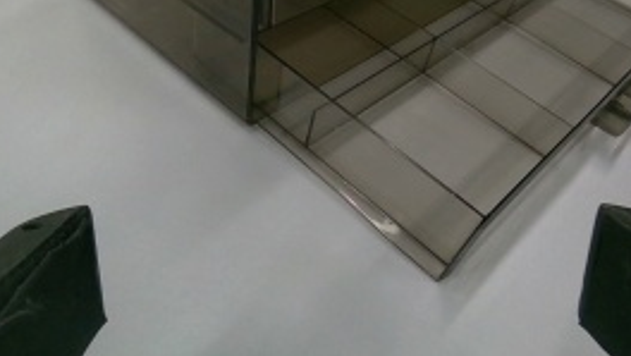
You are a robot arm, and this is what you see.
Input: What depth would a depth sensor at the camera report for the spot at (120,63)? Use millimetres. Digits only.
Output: 205
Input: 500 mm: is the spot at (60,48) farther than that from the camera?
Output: nope
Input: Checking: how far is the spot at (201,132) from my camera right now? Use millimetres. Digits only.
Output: 188
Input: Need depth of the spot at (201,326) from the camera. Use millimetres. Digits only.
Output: 142
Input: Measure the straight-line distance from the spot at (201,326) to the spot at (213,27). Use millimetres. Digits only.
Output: 99
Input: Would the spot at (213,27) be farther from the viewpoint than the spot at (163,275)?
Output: yep
